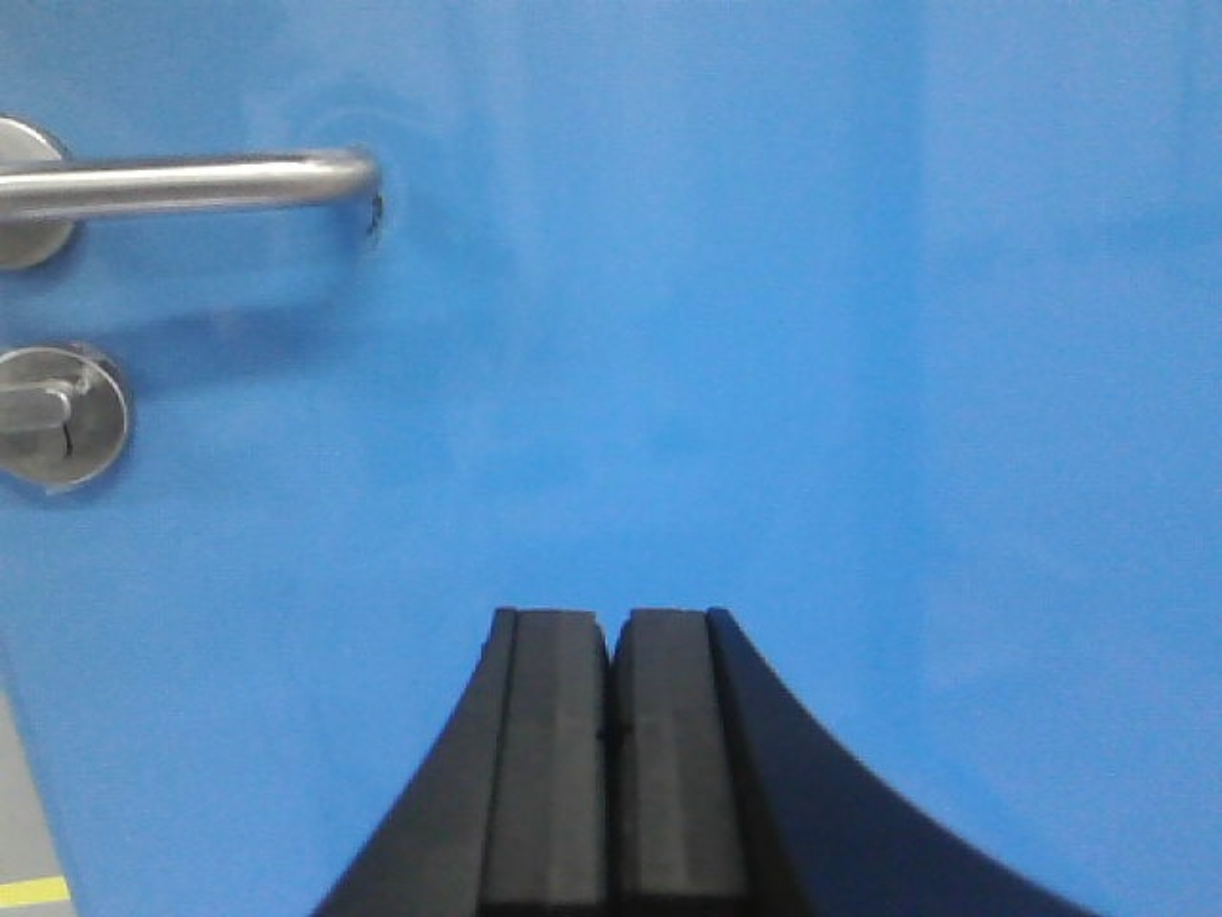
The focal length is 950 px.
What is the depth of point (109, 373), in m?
0.375
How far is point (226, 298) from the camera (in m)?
0.377
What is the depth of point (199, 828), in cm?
43.6
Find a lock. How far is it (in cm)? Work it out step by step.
Pixel: (65, 402)
Edges: (64, 344), (64, 488)
Size in pixels = 488 - 344 = 144 px
Real size: about 5.7 cm
Distance from the camera = focal length * real size / size in pixels = 950 * 5.7 / 144 = 37.6 cm
